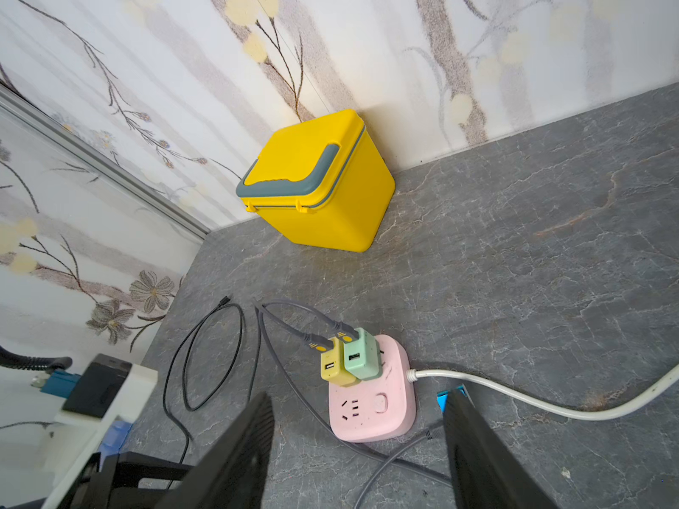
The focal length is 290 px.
Input: what's the side-to-side gap from the fingers to the pink charger adapter @ (373, 409)
Output: right: 2.1 cm
Input: Along the line the hand is pointing, how far ahead of the fingertips does the yellow adapter @ (336, 375) lie?
Output: approximately 15.1 cm
Input: Would a 30 cm advance of the TCP along its approach vector fall short of the pink charger adapter @ (373, 409)? (yes/no)
Output: no
Input: Lateral offset direction of the yellow adapter @ (336, 375) relative to the TCP: left or right?
Output: left
